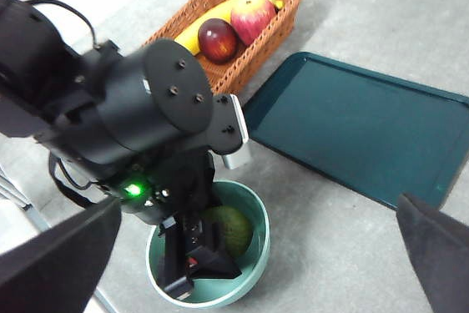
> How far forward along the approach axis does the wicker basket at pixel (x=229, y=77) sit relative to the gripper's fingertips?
About 35.9 cm along the axis.
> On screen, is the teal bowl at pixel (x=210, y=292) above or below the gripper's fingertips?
The teal bowl at pixel (x=210, y=292) appears below the gripper's fingertips in the picture.
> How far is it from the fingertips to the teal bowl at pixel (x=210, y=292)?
The fingertips are 26.4 cm from the teal bowl at pixel (x=210, y=292).
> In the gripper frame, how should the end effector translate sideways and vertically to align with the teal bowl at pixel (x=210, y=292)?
In the gripper's own frame, pointing the fingers straight at the teal bowl at pixel (x=210, y=292) calls for a shift of 4.5 cm left and 20.5 cm down.
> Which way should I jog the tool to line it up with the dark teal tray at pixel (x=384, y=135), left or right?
Confirmed: right.
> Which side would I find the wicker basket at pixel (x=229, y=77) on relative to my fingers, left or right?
Pretty sure it's left.
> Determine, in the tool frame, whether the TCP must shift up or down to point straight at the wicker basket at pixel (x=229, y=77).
For pointing at the wicker basket at pixel (x=229, y=77), the required vertical shift in gripper coordinates is down.
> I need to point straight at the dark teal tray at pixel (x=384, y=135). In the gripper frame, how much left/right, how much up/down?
The in-plane displacement from the gripper axis to the dark teal tray at pixel (x=384, y=135) amounts to 14.3 cm right and 10.4 cm down.
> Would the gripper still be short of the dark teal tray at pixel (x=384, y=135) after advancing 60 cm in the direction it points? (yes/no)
No.
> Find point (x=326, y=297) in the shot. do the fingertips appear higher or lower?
The fingertips are higher in the shot.
